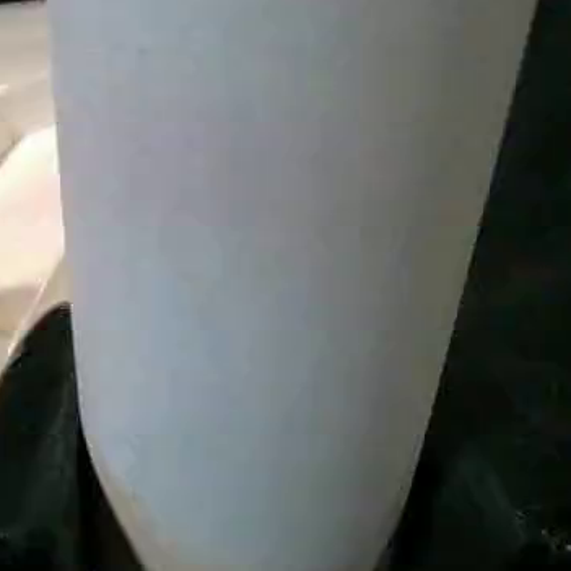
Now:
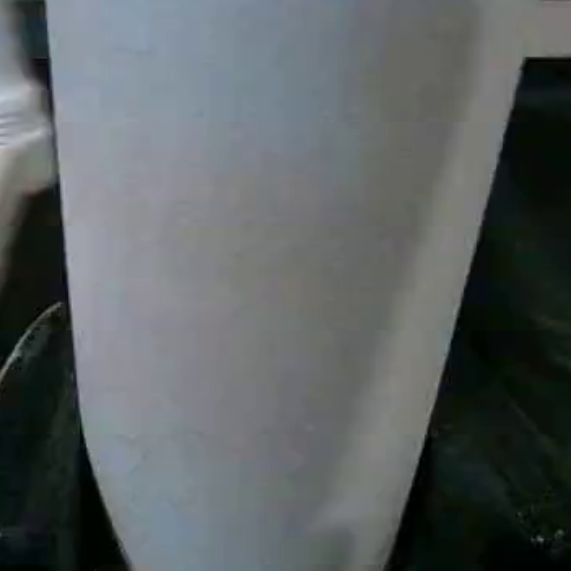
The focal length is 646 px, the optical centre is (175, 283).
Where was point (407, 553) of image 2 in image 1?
on the gripper
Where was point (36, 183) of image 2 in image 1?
hidden
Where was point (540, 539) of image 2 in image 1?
on the gripper
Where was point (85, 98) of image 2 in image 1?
moved
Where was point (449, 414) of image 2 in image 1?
on the gripper
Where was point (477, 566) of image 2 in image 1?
on the gripper
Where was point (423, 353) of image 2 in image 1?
on the gripper
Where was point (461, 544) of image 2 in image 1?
on the gripper
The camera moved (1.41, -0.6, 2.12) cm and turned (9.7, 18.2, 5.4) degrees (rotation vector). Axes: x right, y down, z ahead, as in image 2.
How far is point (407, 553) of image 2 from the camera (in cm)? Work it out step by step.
Match in image 1: it moves with the camera, so can't triangulate
Depth by eye: about 7.3 cm
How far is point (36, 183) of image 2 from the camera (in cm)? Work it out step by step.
Match in image 1: hidden, so can't triangulate
Depth by eye: about 37.8 cm
